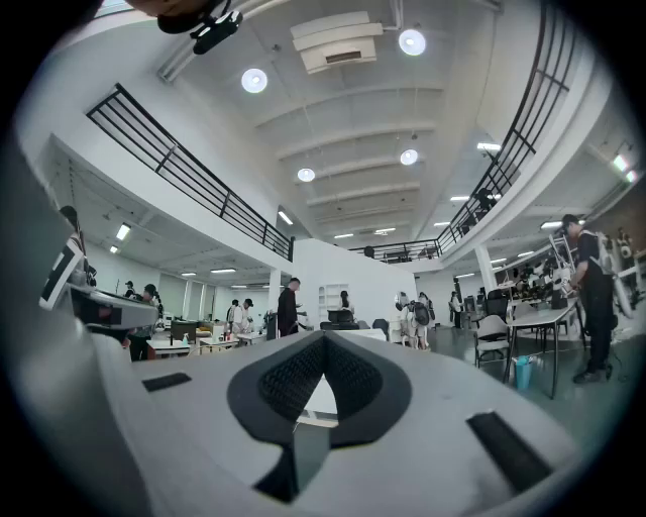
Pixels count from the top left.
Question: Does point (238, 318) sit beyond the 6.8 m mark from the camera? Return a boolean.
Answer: False

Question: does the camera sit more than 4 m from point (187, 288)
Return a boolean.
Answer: True

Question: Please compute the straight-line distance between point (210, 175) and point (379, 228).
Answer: 9.14 m.

